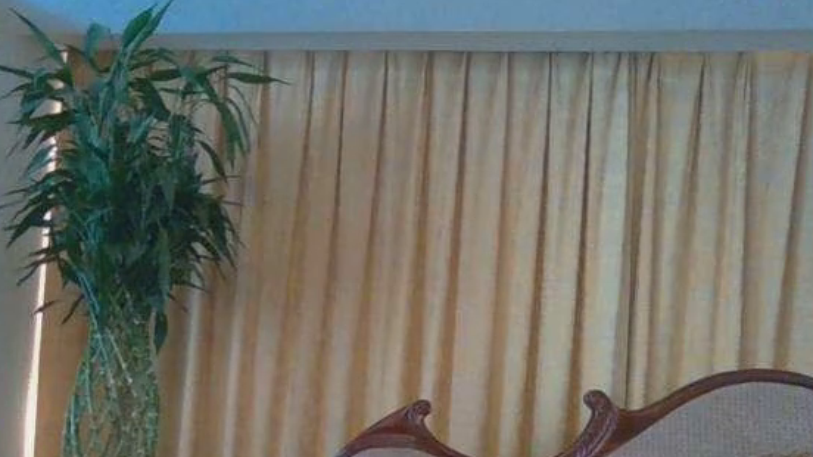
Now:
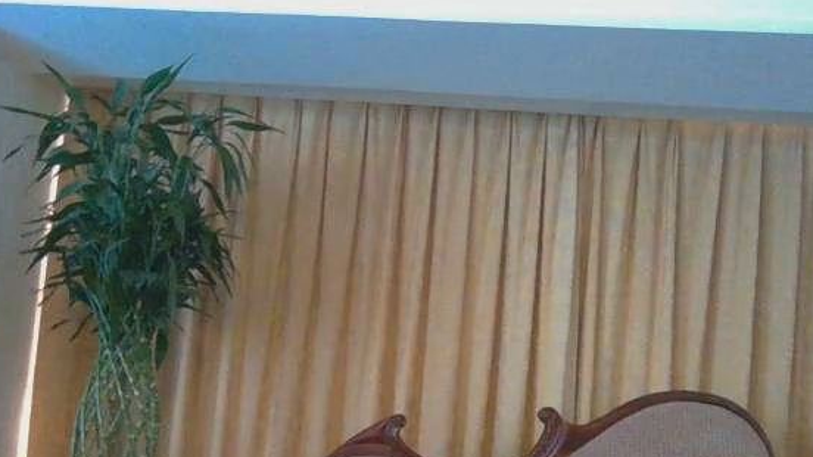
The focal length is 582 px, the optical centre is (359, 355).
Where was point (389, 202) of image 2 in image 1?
[412, 162]
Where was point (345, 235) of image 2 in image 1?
[364, 200]
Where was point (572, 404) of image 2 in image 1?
[623, 387]
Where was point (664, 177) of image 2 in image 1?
[733, 121]
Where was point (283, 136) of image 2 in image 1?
[293, 92]
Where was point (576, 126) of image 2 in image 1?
[627, 65]
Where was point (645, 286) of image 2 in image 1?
[709, 249]
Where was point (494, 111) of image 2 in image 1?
[530, 52]
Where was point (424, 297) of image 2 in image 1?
[453, 267]
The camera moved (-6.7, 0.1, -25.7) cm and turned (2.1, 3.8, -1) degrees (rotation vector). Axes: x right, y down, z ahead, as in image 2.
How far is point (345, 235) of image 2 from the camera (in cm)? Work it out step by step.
In image 1: (364, 200)
Lens distortion: small
Without the rotation = (364, 200) rotated by (-2.1, -3.8, 1) degrees = (328, 222)
Shift in x = 328 - 345 = -17 px
Pixels from centre = 328 - 359 = -31 px
Depth = (focal length * move right - pixels from centre * move ahead) / shift = (582 * (-6.7) - (-31) * (-25.7)) / (-17) = (-3899.4 - 796.7) / (-17) = -4696.1 / (-17) = 276.2 cm
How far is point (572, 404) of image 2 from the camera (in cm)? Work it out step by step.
In image 1: (623, 387)
Lens distortion: small
Without the rotation = (623, 387) rotated by (-2.1, -3.8, 1) degrees = (578, 411)
Shift in y = 411 - 404 = 7 px, too small to triangulate
Depth ~ 264.6 cm
